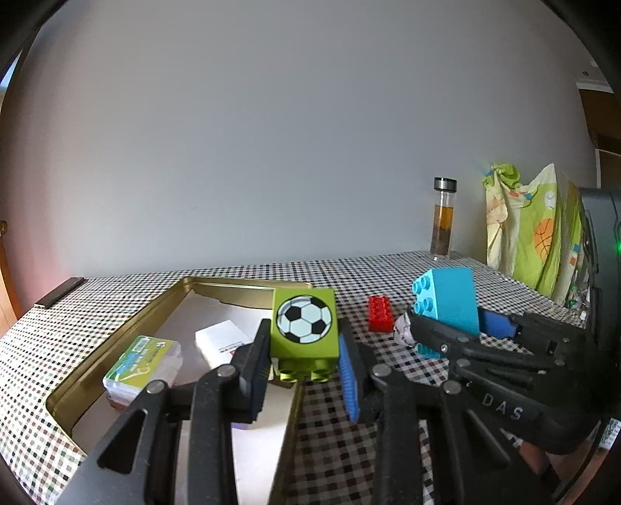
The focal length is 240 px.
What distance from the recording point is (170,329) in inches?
10.33

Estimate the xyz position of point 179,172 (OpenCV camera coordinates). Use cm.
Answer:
(-26.8, -20.1, 43.6)

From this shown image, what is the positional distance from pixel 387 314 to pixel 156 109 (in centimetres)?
60.8

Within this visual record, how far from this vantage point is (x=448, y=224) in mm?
523

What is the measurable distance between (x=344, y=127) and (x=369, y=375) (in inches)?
20.98

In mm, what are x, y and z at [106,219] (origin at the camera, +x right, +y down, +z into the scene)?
(-483, -111, 423)

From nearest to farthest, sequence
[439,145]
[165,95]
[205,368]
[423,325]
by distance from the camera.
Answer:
[423,325] → [205,368] → [165,95] → [439,145]

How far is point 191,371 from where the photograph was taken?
0.207 metres

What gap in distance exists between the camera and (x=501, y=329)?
125mm

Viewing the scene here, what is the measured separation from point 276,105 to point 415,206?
0.429 metres

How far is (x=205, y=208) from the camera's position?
47.4 cm

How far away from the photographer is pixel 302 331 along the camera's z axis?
0.106 m

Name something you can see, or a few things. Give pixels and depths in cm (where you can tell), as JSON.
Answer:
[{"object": "gold tin tray", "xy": [116, 338], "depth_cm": 18.2}, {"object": "green brick", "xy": [304, 324], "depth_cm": 10.9}, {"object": "green-yellow patterned cloth bag", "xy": [535, 229]}, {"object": "white box", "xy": [223, 342], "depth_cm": 19.4}, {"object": "red brick", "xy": [380, 314], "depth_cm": 29.5}]

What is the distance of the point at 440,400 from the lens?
2.37 inches

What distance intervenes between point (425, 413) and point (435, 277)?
108 millimetres

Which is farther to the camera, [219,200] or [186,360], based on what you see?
[219,200]

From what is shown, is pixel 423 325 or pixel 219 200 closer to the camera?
pixel 423 325

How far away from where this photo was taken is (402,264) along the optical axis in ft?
1.716
